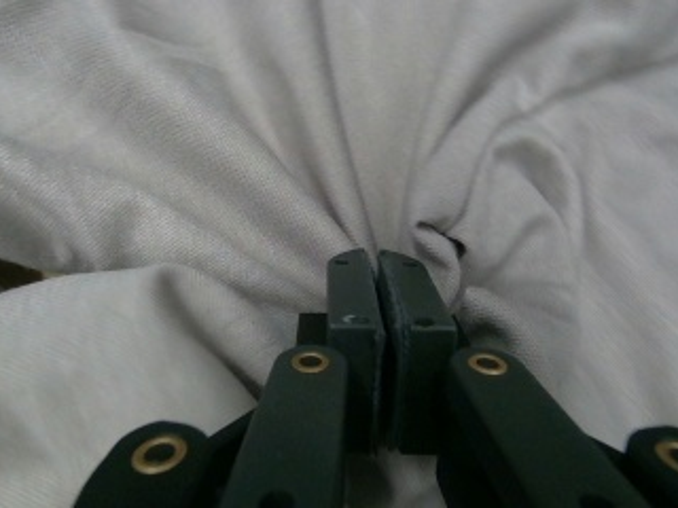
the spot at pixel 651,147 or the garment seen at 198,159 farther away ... The spot at pixel 651,147.
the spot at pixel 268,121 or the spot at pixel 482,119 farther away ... The spot at pixel 482,119.
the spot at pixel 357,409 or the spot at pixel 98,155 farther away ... The spot at pixel 98,155.
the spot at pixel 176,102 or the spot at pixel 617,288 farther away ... The spot at pixel 617,288.
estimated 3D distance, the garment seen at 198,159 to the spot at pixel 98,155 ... 1.0 inches.
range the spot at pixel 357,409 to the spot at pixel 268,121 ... 3.5 inches.
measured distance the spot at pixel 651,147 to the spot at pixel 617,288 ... 2.3 inches.
